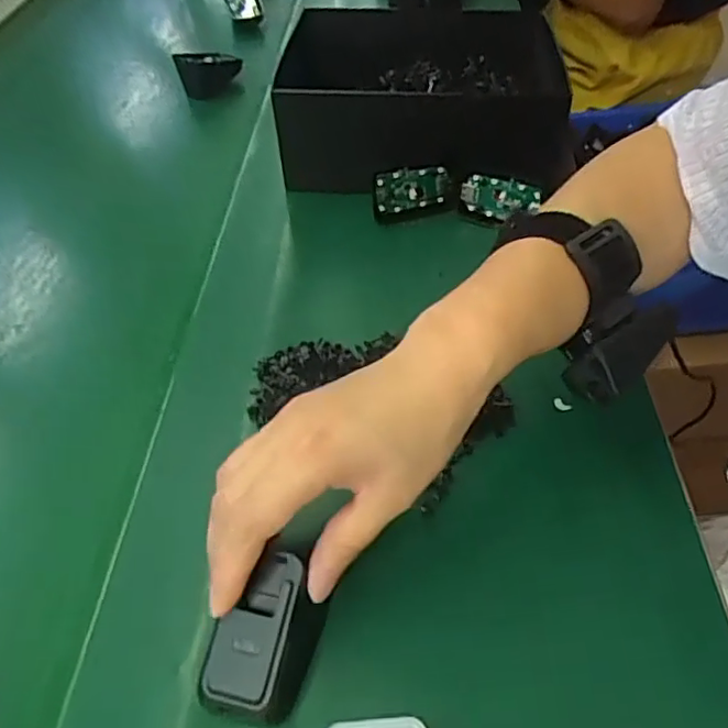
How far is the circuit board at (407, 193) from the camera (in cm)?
51.8
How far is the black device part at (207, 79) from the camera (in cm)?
70.6
